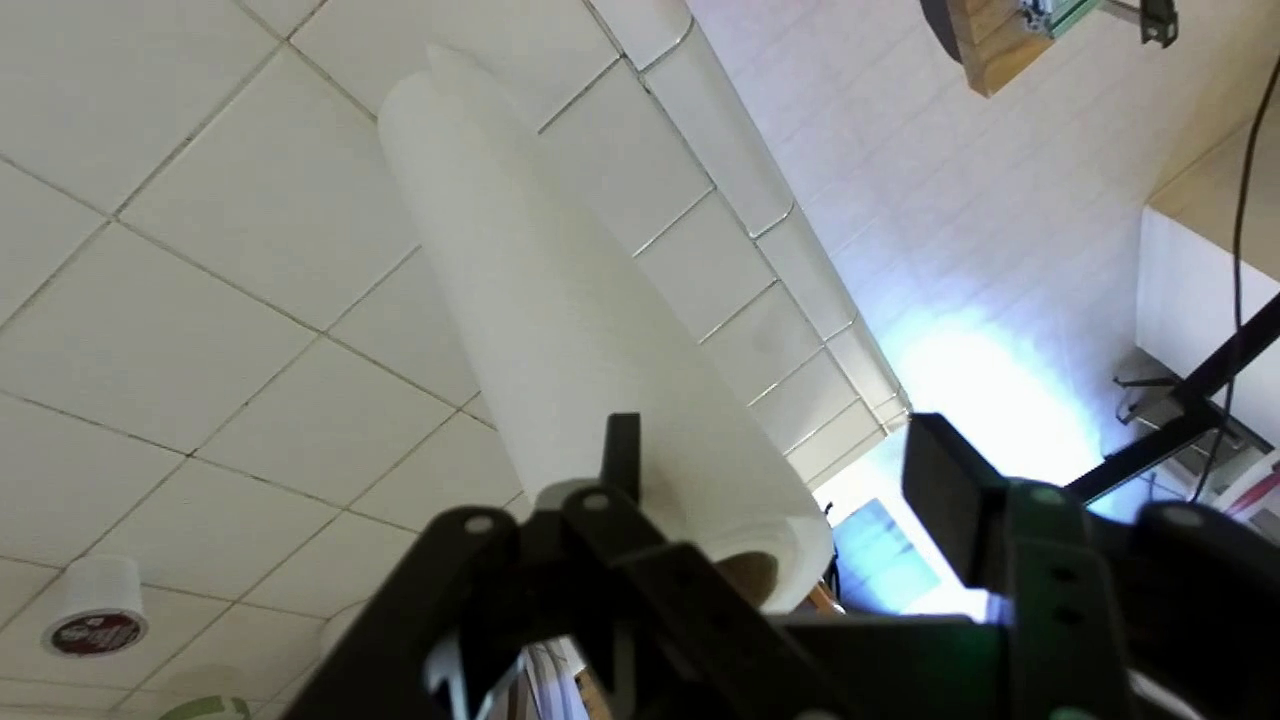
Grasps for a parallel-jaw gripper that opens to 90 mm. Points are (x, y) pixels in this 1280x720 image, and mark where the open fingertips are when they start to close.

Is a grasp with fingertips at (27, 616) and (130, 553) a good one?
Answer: Yes

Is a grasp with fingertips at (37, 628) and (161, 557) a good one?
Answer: Yes

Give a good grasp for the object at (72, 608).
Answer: [[23, 598], [169, 584]]

